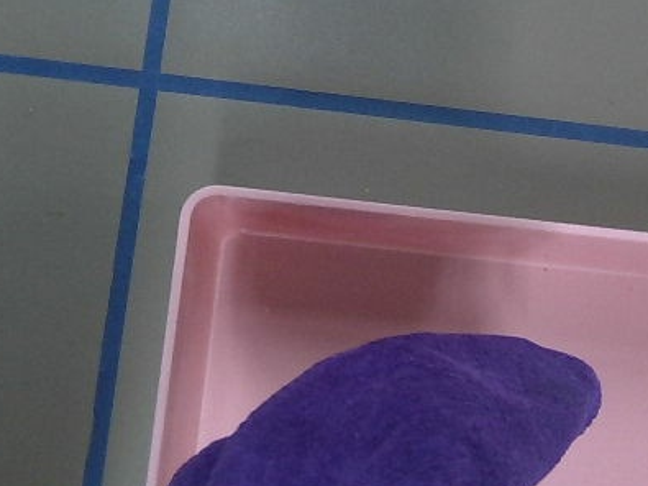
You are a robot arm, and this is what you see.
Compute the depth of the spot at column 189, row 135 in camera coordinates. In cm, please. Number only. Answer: 42.1
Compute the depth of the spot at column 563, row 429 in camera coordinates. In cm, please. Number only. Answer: 23.5
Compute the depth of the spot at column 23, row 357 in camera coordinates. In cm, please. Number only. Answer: 40.9
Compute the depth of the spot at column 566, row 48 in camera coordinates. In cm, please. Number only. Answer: 43.7
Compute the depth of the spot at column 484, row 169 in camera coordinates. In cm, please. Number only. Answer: 43.0
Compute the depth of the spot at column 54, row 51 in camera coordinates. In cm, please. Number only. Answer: 42.0
